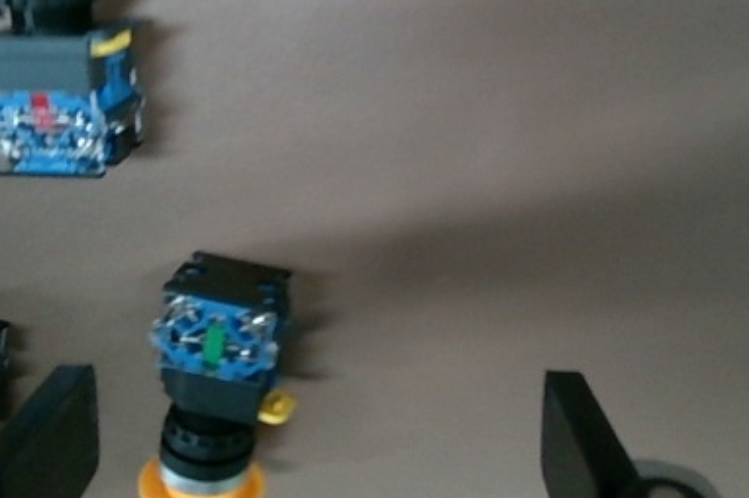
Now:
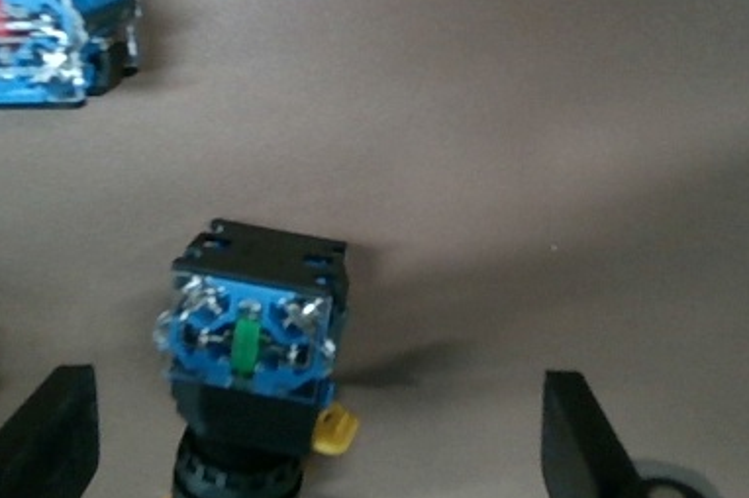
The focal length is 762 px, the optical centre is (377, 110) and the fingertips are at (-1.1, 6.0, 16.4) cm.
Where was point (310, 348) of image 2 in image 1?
[259, 347]
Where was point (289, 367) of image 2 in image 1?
[243, 361]
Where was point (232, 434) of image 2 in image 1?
[203, 408]
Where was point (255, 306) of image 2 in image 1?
[221, 317]
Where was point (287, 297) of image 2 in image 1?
[243, 311]
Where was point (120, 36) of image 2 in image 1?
[130, 121]
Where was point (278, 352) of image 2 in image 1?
[236, 350]
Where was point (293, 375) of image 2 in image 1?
[246, 366]
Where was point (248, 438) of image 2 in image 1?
[214, 411]
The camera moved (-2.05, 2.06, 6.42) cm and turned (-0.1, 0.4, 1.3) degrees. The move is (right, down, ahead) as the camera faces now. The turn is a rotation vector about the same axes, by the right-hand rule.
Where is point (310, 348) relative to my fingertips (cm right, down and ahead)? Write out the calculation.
Same point in image 1: (259, 347)
Lens distortion: small
With the camera's turn undone = (259, 347) rotated by (0.1, -0.4, -1.3) degrees = (259, 348)
Shift in x = 259 - 310 = -51 px
Pixels from centre = 259 - 377 = -118 px
Depth = (focal length · move right - pixels from centre · move ahead) / shift = (762 · (-2.05) - (-118) · 6.42) / (-51) = (-1562.1 - (-757.56)) / (-51) = -804.54 / (-51) = 15.8 cm
Right of the camera = (x - centre x) · depth / focal length = (310 - 377) · 15.8 / 762 = -1.4 cm
Down from the camera = (y - centre y) · depth / focal length = (348 - 110) · 15.8 / 762 = 4.9 cm
Offset = (right, down, depth) - fingertips = (-1.4, 4.9, 15.8) - (-1.1, 6.0, 16.4) = (-0.3, -1.1, -0.6) cm
Between the fingers? maybe
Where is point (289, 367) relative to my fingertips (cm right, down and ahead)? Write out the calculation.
Same point in image 1: (243, 361)
Lens distortion: small
With the camera's turn undone = (243, 361) rotated by (0.1, -0.4, -1.3) degrees = (243, 363)
Shift in x = 243 - 289 = -46 px
Pixels from centre = 243 - 377 = -134 px
Depth = (focal length · move right - pixels from centre · move ahead) / shift = (762 · (-2.05) - (-134) · 6.42) / (-46) = (-1562.1 - (-860.28)) / (-46) = -701.82 / (-46) = 15.3 cm
Right of the camera = (x - centre x) · depth / focal length = (289 - 377) · 15.3 / 762 = -1.8 cm
Down from the camera = (y - centre y) · depth / focal length = (367 - 110) · 15.3 / 762 = 5.2 cm
Offset = (right, down, depth) - fingertips = (-1.8, 5.2, 15.3) - (-1.1, 6.0, 16.4) = (-0.7, -0.8, -1.1) cm
Between the fingers? yes
